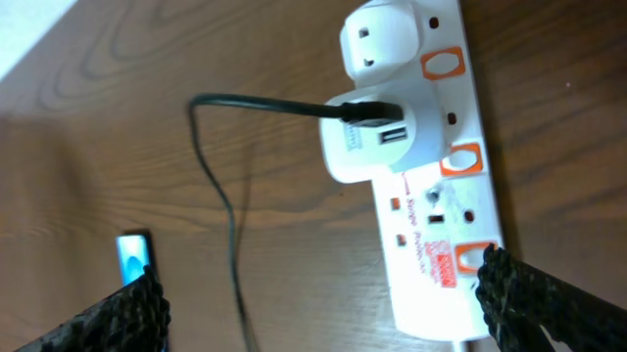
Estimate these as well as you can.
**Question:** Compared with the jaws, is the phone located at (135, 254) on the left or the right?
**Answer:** left

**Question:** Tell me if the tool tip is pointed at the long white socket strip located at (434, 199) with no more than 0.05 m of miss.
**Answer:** Nope.

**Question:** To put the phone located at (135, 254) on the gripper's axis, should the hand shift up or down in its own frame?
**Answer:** down

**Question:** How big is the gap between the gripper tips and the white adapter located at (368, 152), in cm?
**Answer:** 9.0

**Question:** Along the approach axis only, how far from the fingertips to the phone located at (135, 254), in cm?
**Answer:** 25.0

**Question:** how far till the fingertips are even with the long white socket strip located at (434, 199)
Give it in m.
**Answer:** 0.087

